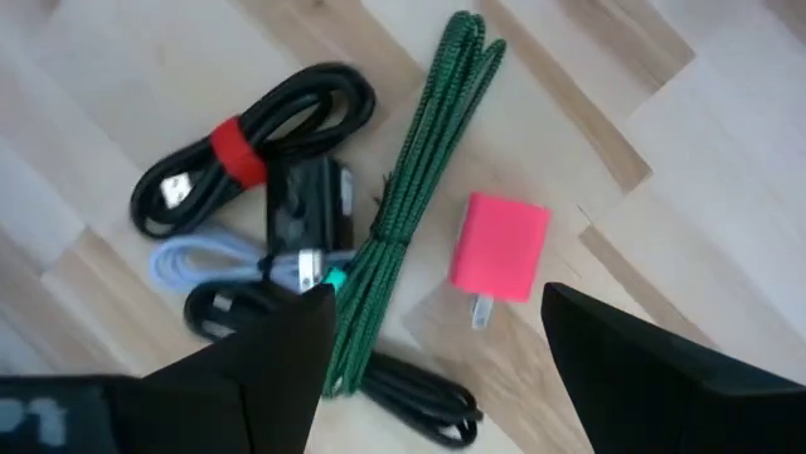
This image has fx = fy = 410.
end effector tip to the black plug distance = 8.1 cm
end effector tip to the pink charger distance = 5.8 cm
